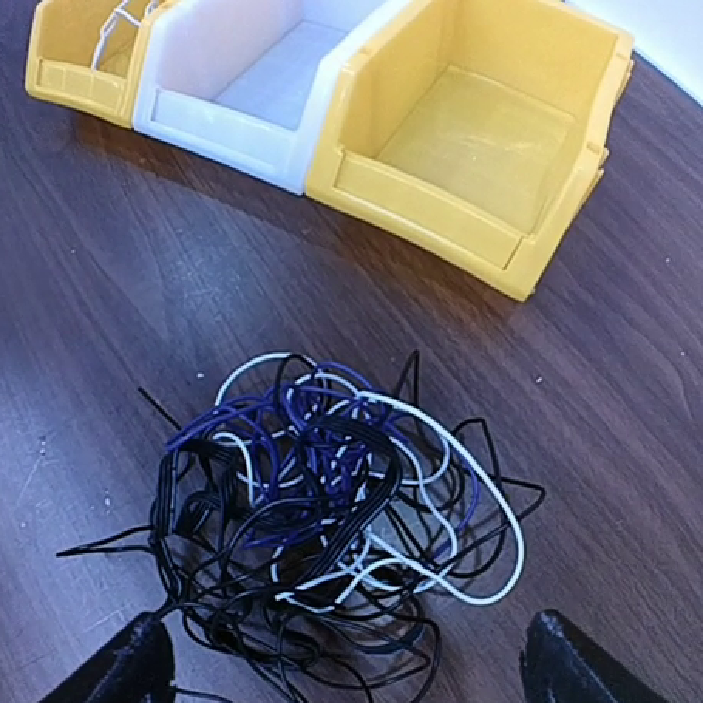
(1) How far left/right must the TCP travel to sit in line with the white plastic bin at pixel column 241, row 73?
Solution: 71mm to the left, approximately.
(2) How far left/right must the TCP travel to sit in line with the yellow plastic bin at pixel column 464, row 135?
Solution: 73mm to the right, approximately.
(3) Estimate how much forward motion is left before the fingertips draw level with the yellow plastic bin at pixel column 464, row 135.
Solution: About 263mm along the axis.
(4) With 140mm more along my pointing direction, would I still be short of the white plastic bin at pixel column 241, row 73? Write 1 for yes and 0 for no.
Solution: 1
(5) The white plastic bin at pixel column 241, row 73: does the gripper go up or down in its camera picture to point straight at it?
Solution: Nudge it up.
